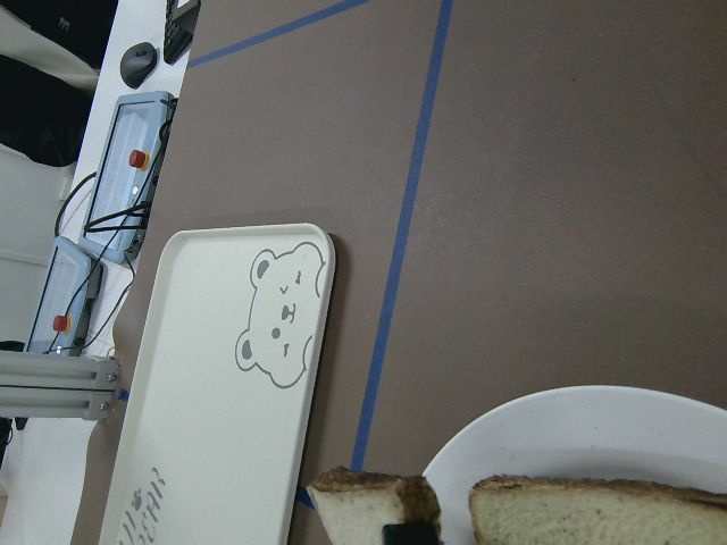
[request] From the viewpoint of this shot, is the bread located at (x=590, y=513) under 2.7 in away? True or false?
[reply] false
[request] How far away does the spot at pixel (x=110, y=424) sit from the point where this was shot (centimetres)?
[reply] 57.8 cm
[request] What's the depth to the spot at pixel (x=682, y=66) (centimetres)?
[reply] 25.7 cm
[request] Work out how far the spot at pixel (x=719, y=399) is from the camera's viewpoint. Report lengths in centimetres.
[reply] 21.8 cm
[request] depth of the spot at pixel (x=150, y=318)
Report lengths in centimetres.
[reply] 55.1 cm
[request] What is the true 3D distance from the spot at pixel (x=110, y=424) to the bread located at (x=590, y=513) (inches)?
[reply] 22.6 in
